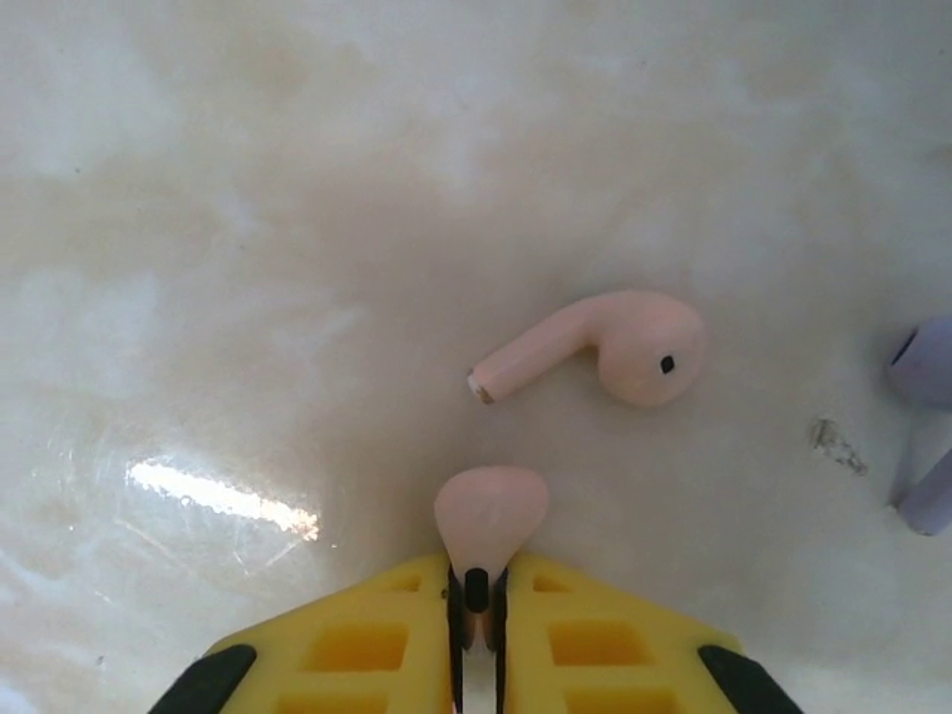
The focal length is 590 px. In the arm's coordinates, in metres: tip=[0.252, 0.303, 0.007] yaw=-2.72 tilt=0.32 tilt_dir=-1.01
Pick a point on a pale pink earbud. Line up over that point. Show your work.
Pale pink earbud: pixel (649, 341)
Where the gripper would land: (480, 584)
Offset right in the picture ≈ 0.024 m
Offset up in the picture ≈ 0.040 m
Picture right, in the arm's axes = (cos(yaw), sin(yaw)) = (cos(-2.72), sin(-2.72)) = (-0.912, -0.409)
Picture up, in the arm's axes = (-sin(yaw), cos(yaw)) = (0.409, -0.912)
Move = offset right · picture right + offset up · picture up = 0.024 · (-0.912, -0.409) + 0.040 · (0.409, -0.912) = (-0.006, -0.046) m
Target = tip + move = (0.252, 0.303) + (-0.006, -0.046) = (0.246, 0.257) m
Length of the move = √((-0.006)² + (-0.046)²) = 0.046 m
Already lined up (within 0.02 m)? 0.046 ≥ 0.02, so no
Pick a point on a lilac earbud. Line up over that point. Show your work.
Lilac earbud: pixel (920, 368)
Where the gripper would land: (480, 584)
Offset right in the picture ≈ 0.063 m
Offset up in the picture ≈ 0.035 m
Picture right, in the arm's axes = (cos(yaw), sin(yaw)) = (cos(-2.72), sin(-2.72)) = (-0.912, -0.409)
Picture up, in the arm's axes = (-sin(yaw), cos(yaw)) = (0.409, -0.912)
Move = offset right · picture right + offset up · picture up = 0.063 · (-0.912, -0.409) + 0.035 · (0.409, -0.912) = (-0.043, -0.058) m
Target = tip + move = (0.252, 0.303) + (-0.043, -0.058) = (0.209, 0.245) m
Length of the move = √((-0.043)² + (-0.058)²) = 0.072 m
Already lined up (within 0.02 m)? 0.072 ≥ 0.02, so no
